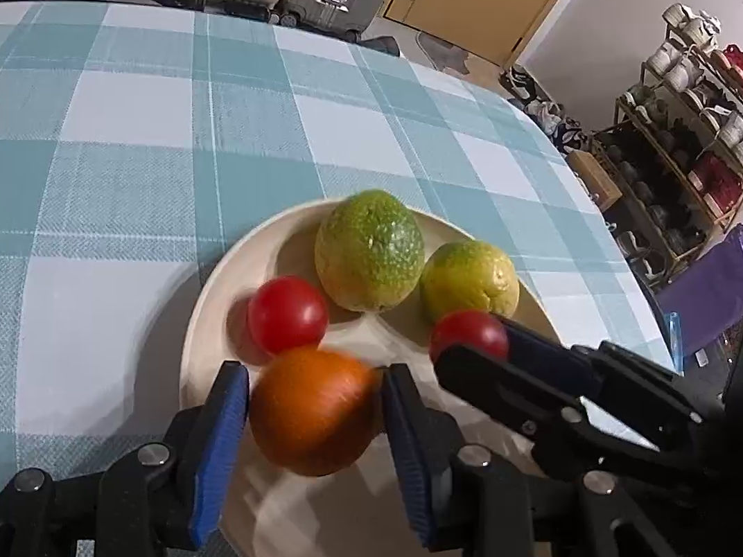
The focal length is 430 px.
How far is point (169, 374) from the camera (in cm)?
15.2
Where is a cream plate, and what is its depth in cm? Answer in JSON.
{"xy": [333, 544], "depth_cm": 13.2}
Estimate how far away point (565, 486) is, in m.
0.069
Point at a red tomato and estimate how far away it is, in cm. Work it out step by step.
Pixel: (287, 312)
Edges: (247, 322), (325, 305)
Apparent size = √((325 − 247)² + (322 − 305)²) = 80 px
Actual size ≈ 3.0 cm
Distance = focal length × actual size / apparent size = 430 × 3.0 / 80 = 16.1 cm
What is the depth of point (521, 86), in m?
1.879
